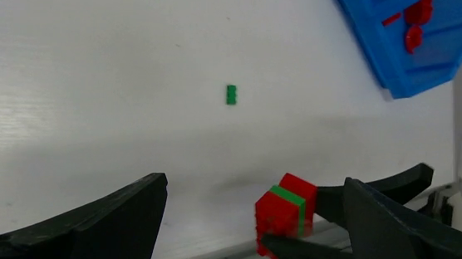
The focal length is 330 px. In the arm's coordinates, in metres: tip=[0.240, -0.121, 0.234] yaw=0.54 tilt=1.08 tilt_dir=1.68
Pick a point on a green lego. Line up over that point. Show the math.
Green lego: at (283, 193)
Spot straight below the gripper: (123, 169)
Gap right in the picture ≈ 0.094 m
Gap up in the picture ≈ -0.017 m
Picture right, in the arm's axes = (cos(yaw), sin(yaw)) = (cos(0.54), sin(0.54)) = (0.858, 0.514)
Picture up, in the arm's axes = (-sin(yaw), cos(yaw)) = (-0.514, 0.858)
Move = gap right × picture right + gap up × picture up = 0.094 × (0.858, 0.514) + (-0.017) × (-0.514, 0.858) = (0.089, 0.034) m
Goal = tip + move = (0.240, -0.121) + (0.089, 0.034) = (0.329, -0.087) m
Distance to move = √(0.089² + 0.034²) = 0.095 m
Lined up before moving (within 0.02 m)? 0.095 ≥ 0.02, so no
